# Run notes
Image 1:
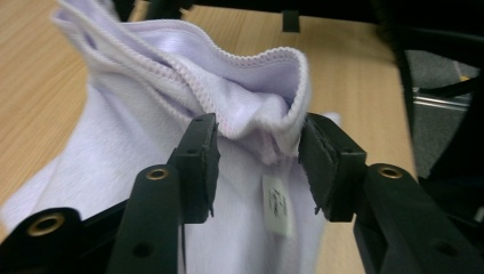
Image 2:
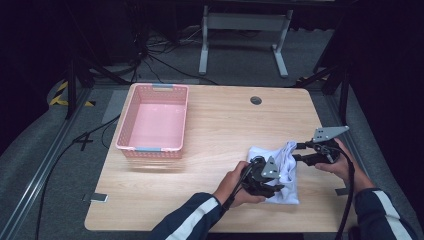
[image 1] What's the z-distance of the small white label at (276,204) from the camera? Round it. 17 centimetres.
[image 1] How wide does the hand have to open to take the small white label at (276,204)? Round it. 2 centimetres.
